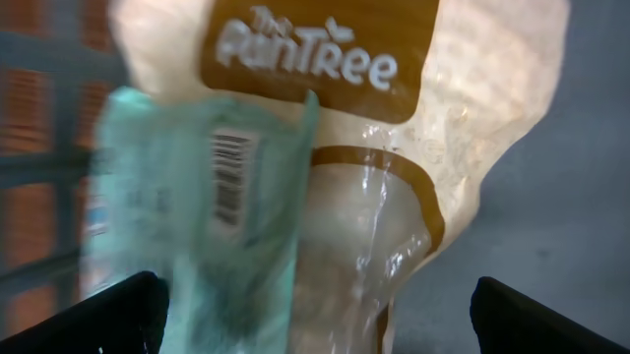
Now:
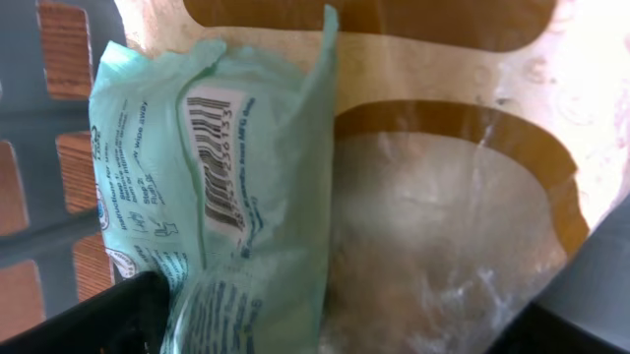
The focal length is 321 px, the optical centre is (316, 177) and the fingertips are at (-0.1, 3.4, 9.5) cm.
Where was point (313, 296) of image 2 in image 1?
[288, 271]
